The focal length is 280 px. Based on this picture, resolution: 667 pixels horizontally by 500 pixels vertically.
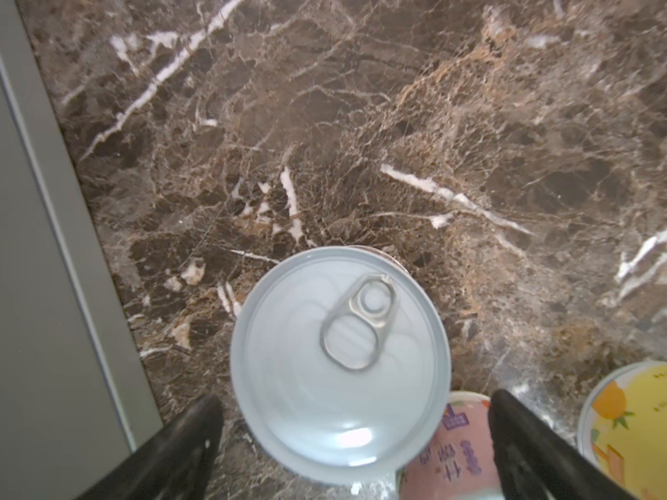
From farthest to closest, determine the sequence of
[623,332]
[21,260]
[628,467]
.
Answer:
[21,260] → [623,332] → [628,467]

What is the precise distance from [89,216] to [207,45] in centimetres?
12.1

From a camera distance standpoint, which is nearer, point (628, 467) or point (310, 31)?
point (628, 467)

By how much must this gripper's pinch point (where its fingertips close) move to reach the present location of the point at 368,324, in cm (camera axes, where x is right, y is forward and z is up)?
(0.6, 0.4, 2.5)

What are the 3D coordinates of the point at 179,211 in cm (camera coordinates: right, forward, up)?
(-9.1, 17.5, 2.2)

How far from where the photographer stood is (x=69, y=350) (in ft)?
0.521

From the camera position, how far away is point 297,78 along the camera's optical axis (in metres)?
0.160

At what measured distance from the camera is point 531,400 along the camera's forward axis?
14.0 cm

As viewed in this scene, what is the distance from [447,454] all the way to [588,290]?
0.104 meters

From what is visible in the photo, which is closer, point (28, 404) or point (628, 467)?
point (628, 467)

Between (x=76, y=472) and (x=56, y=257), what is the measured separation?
0.103 meters

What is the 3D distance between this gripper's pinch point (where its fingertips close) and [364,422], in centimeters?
0.9

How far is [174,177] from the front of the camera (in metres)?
0.175

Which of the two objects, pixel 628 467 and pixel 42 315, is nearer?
pixel 628 467

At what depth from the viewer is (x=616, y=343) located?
0.434 ft

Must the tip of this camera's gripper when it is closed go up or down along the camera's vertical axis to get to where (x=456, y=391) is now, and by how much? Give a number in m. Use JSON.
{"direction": "down", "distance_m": 0.022}

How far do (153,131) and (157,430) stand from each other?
0.170 m

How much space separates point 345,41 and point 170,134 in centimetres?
11.4

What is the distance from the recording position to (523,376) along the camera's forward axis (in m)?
0.141

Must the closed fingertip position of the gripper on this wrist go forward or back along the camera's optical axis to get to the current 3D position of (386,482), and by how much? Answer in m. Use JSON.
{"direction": "forward", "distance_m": 0.063}

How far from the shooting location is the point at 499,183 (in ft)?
0.462

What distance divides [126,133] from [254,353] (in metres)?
0.159

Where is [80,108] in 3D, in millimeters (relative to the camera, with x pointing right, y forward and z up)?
(-155, 185, 82)

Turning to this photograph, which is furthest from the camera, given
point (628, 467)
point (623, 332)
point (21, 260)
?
point (21, 260)

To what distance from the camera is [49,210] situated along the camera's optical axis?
170 millimetres

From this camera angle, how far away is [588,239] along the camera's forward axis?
0.438 ft

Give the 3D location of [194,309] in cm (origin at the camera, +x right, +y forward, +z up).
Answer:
(-8.2, 17.4, -3.3)
